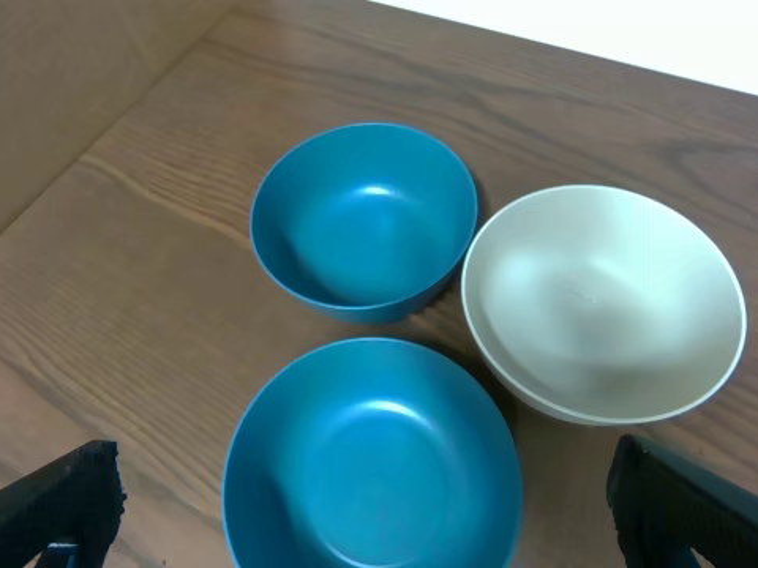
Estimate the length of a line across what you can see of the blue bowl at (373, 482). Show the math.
Real size ~ 16.7 cm
Edge pixels: (229, 452), (515, 452)
Size in pixels = 515 - 229 = 286 px
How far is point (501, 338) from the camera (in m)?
0.378
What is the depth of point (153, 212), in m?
0.487
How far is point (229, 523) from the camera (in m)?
0.290
